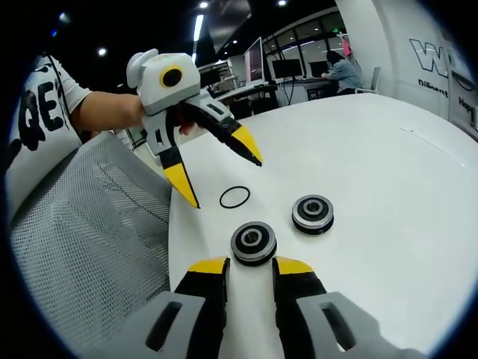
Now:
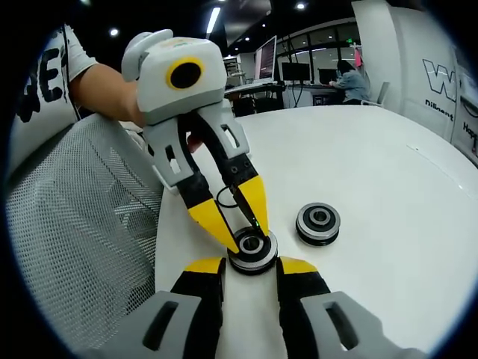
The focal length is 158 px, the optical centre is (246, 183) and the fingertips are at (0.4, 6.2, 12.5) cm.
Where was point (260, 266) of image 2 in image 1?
[260, 256]
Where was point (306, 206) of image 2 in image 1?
[300, 199]
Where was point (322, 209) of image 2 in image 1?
[315, 200]
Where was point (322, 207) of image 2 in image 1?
[315, 198]
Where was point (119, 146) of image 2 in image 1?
[123, 162]
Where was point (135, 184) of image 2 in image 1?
[143, 196]
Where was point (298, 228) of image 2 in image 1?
[293, 219]
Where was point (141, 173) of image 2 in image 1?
[147, 185]
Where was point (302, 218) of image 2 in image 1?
[297, 210]
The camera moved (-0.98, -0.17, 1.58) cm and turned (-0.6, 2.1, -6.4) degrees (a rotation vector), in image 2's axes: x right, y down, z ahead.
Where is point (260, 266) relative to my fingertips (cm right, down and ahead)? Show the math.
Same point in image 1: (260, 256)
Lens distortion: small
Corrected for the turn = (260, 256) rotated by (0.6, -2.1, 6.4) degrees = (246, 255)
Shift in x = 246 − 260 = -14 px
Pixels from centre = 246 − 246 = 0 px
Depth = (focal length × move right − pixels from centre × move ahead) ÷ shift = (158 × (-0.98) − 0 × 1.58) ÷ (-14) = (-154.84 − 0) ÷ (-14) = -154.84 ÷ (-14) = 11.1 cm
Right of the camera ≈ 1.1 cm
Down from the camera ≈ 6.4 cm
From the fingertips = (right, down, depth) − fingertips = (1.1, 6.4, 11.1) − (0.4, 6.2, 12.5) = (0.7, 0.2, -1.4) cm
Between the fingers? yes
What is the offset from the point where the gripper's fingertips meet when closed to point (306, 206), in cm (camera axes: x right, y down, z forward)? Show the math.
Same point in image 1: (300, 199)
Lens distortion: too large to triangulate
Depth by eye ≈ 14.3 cm
Right of the camera ≈ 5.8 cm
Down from the camera ≈ 2.2 cm
From the fingertips = (right, down, depth) − fingertips = (5.8, 2.2, 14.3) − (0.4, 6.2, 12.5) = (5.4, -4.0, 1.8) cm
Between the fingers? no
